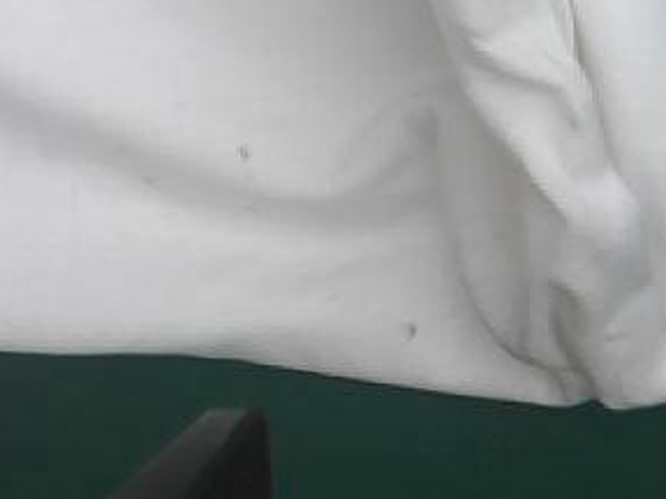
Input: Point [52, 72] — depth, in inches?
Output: About 9.2 inches
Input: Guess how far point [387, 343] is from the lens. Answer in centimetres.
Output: About 23.2 centimetres
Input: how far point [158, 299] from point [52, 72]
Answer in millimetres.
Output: About 49 millimetres
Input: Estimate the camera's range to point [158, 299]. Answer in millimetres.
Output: About 239 millimetres
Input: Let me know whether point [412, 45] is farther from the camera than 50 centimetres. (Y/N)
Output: N
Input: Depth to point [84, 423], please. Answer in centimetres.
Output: About 25.4 centimetres
